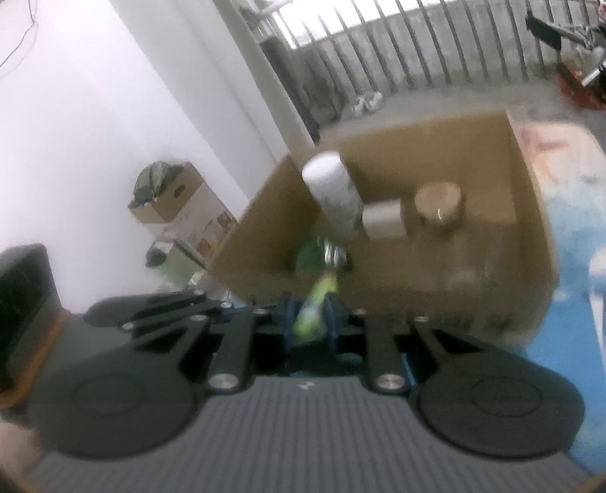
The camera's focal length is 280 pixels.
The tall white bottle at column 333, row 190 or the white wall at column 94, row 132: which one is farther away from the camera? white wall
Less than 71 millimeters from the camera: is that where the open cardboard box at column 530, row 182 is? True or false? False.
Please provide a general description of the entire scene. A black gripper extends towards an open cardboard box that holds several small items, including a white cylindrical container. A white wall stands on the left, with a smaller box containing various items near it. Metal railings and a concrete-coloured surface are visible in the background.
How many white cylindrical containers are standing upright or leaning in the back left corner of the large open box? There is one such container.
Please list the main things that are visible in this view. The view includes a black gripper, an open cardboard box with small items inside, a smaller box with items in it, a white wall, metal railings and a blue and white patterned surface.
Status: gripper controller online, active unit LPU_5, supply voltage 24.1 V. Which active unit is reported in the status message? The active unit reported is LPU_5.
